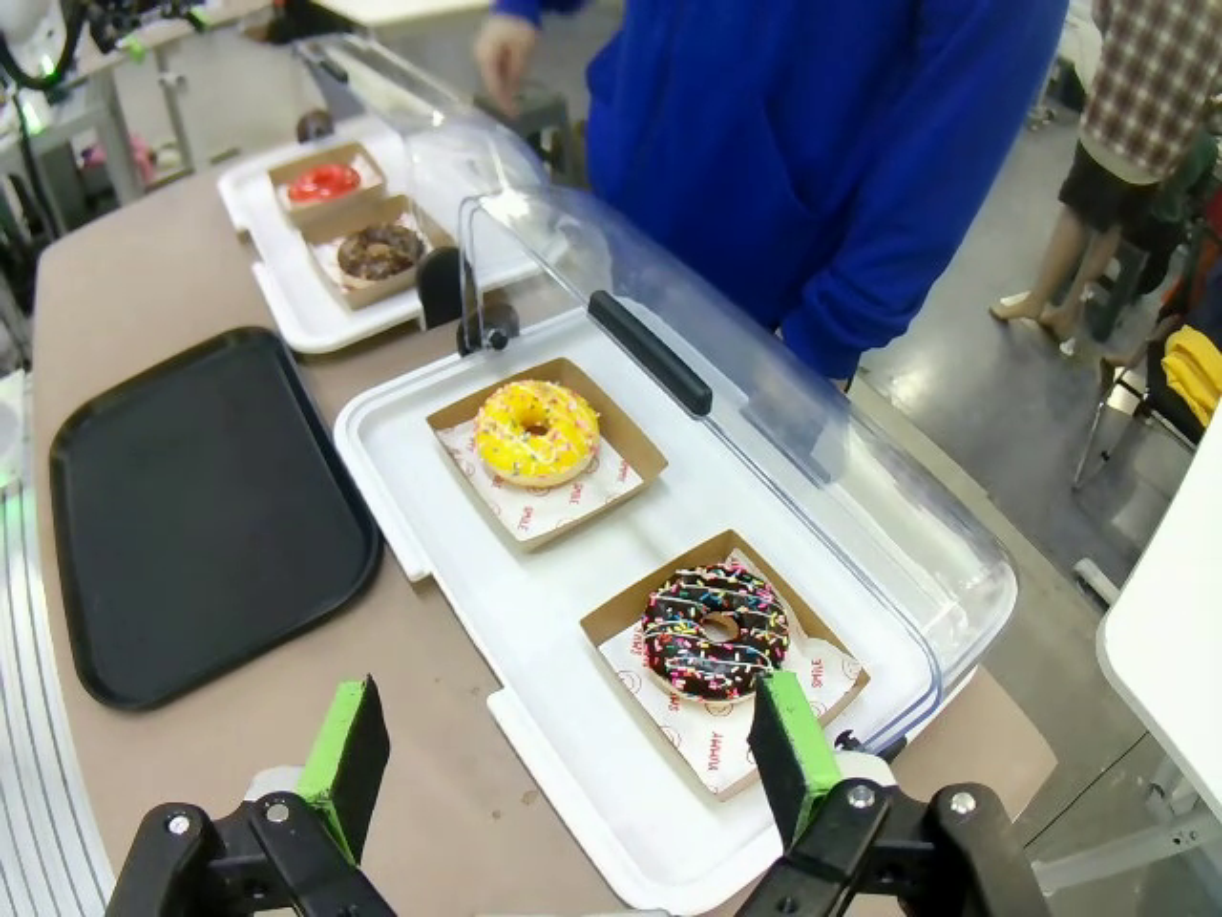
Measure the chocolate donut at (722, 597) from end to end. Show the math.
True size ≈ 9.0 cm
Edges: (644, 632), (787, 632)
Apparent size = 787 − 644 = 143 px
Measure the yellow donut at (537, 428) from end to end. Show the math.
True size ≈ 9.2 cm
Edges: (476, 433), (598, 433)
Apparent size = 598 − 476 = 122 px
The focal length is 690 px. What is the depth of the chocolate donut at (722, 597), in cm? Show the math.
Depth = focal length × true size ÷ apparent size = 690 × 9.0 ÷ 143 = 43.4 cm
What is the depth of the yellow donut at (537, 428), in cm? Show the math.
Depth = focal length × true size ÷ apparent size = 690 × 9.2 ÷ 122 = 52.0 cm
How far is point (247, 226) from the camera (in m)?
0.708
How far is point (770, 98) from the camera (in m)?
0.479
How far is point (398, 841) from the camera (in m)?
0.357
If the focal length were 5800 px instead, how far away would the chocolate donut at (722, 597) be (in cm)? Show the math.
Depth = focal length × true size ÷ apparent size = 5800 × 9.0 ÷ 143 = 365.0 cm
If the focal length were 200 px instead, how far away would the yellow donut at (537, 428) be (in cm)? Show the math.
Depth = focal length × true size ÷ apparent size = 200 × 9.2 ÷ 122 = 15.1 cm
